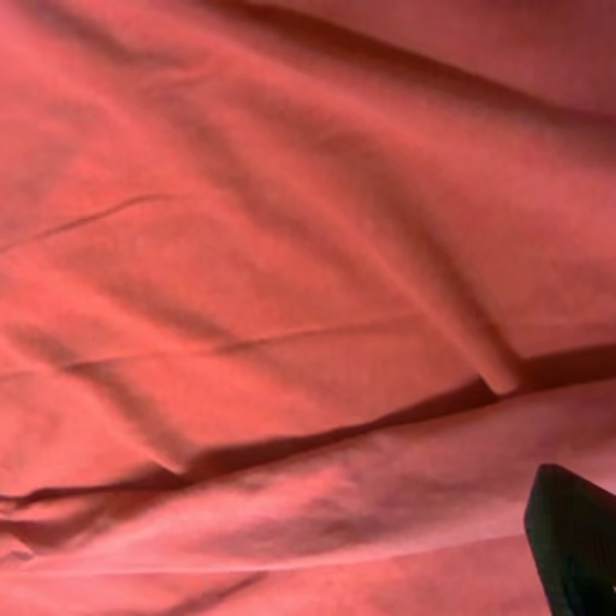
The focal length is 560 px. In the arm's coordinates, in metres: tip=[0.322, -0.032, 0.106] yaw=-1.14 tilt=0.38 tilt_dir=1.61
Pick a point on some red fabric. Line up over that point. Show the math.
Red fabric: at (259, 266)
Going straight down, the gripper lands at: (366, 314)
Error right in the picture ≈ -0.042 m
Error up in the picture ≈ 0.015 m
Picture right, in the arm's axes = (cos(yaw), sin(yaw)) = (cos(-1.14), sin(-1.14)) = (0.418, -0.909)
Picture up, in the arm's axes = (-sin(yaw), cos(yaw)) = (0.909, 0.418)
Move = error right × picture right + error up × picture up = -0.042 × (0.418, -0.909) + 0.015 × (0.909, 0.418) = (-0.004, 0.044) m
Goal = tip + move = (0.322, -0.032) + (-0.004, 0.044) = (0.318, 0.012) m
Distance to move = √((-0.004)² + 0.044²) = 0.044 m
Lined up before the move (within 0.02 m)? 0.044 ≥ 0.02, so no
